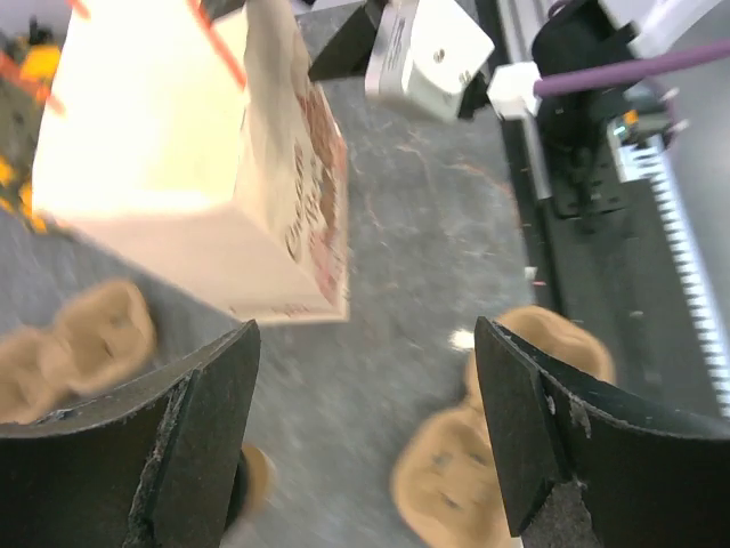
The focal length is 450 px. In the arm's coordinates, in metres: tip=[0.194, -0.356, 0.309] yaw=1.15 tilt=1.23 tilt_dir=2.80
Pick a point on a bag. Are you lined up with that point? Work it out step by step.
Bag: at (196, 160)
Spot straight below the gripper: (445, 398)
Gap right in the image: about -0.095 m
Gap up in the image: about 0.100 m
Image right, in the arm's axes = (cos(yaw), sin(yaw)) = (cos(1.15), sin(1.15)) = (0.408, 0.913)
Image up, in the arm's axes = (-sin(yaw), cos(yaw)) = (-0.913, 0.408)
Move = gap right * image right + gap up * image up = -0.095 * (0.408, 0.913) + 0.100 * (-0.913, 0.408) = (-0.130, -0.046) m
Goal = tip + move = (0.194, -0.356) + (-0.130, -0.046) = (0.064, -0.402) m
Distance to move = sqrt((-0.130)^2 + (-0.046)^2) = 0.138 m
Lined up (within 0.02 m)? 0.138 >= 0.02, so no
